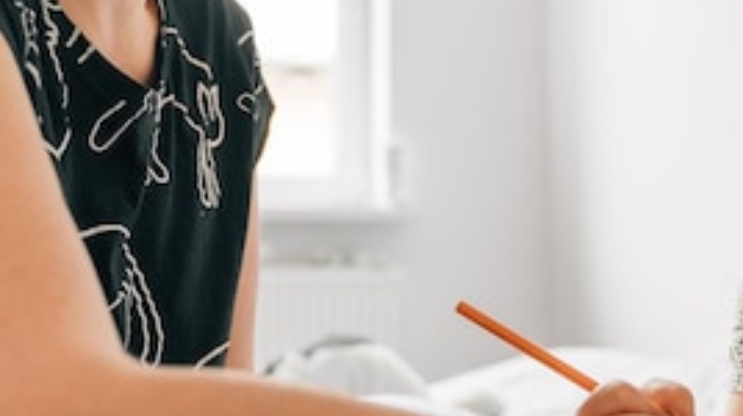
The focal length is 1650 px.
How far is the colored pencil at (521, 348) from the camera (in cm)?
107.2
